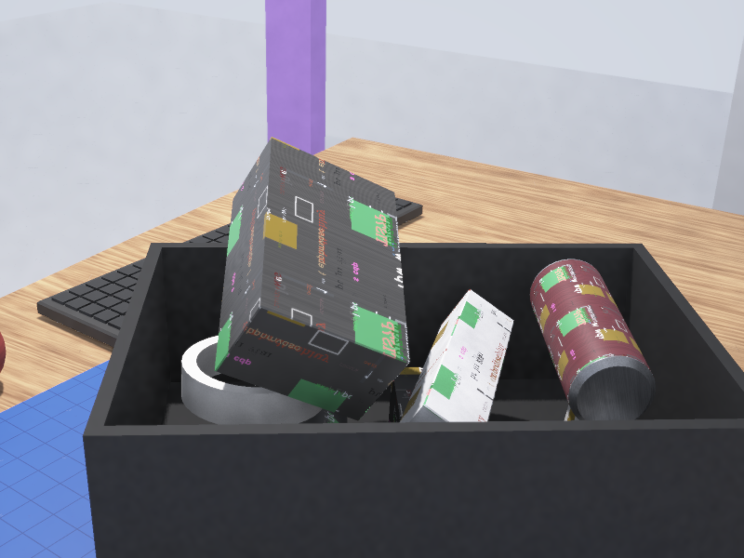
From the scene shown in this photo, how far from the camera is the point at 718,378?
24.24 inches

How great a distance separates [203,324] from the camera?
777mm

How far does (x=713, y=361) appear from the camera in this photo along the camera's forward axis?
0.623 meters

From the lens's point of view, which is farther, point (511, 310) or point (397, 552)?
point (511, 310)

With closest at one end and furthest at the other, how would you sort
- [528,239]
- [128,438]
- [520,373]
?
1. [128,438]
2. [520,373]
3. [528,239]

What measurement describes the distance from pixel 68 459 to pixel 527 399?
34.9 cm

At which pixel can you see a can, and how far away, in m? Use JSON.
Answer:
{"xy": [591, 343], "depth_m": 0.609}

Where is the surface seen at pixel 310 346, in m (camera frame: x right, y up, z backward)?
(-0.035, -0.038, -0.569)

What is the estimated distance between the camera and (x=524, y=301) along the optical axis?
787mm

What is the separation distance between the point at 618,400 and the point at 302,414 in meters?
0.193

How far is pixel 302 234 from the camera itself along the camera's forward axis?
611 millimetres

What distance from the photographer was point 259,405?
0.601 m

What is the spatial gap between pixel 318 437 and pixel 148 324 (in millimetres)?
204

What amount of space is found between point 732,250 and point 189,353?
68.5 cm

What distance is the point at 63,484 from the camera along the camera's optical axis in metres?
0.677

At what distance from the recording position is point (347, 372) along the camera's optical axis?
0.585m

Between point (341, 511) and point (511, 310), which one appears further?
point (511, 310)

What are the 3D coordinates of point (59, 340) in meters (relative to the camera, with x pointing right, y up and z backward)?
(-0.271, -0.054, -0.865)
